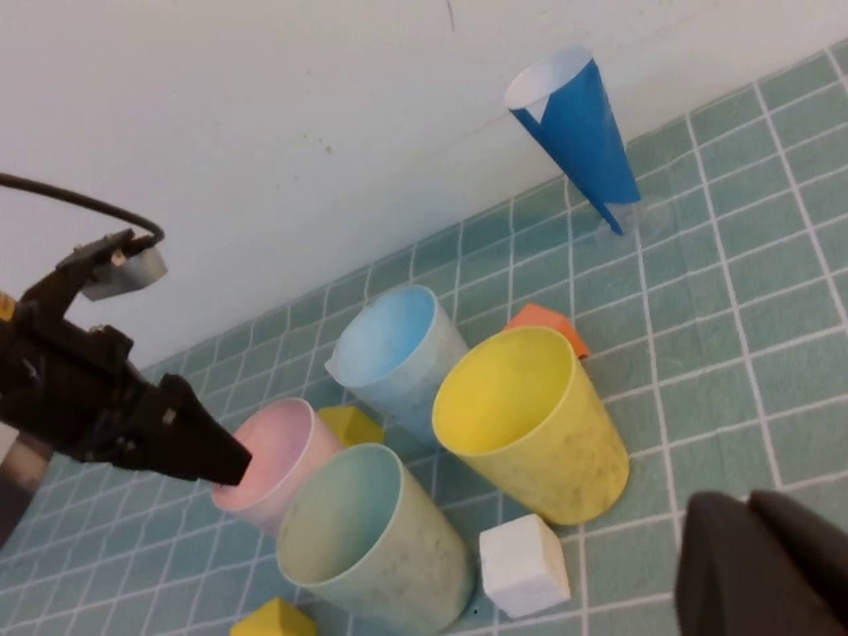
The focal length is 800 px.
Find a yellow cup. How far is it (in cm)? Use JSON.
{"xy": [520, 411], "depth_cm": 43.2}
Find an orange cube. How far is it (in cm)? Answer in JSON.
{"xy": [534, 314], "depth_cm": 49.1}
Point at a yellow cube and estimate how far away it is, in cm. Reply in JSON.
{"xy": [266, 616], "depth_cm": 44.7}
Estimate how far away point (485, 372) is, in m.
0.42
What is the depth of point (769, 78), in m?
0.57
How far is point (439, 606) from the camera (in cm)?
40.3
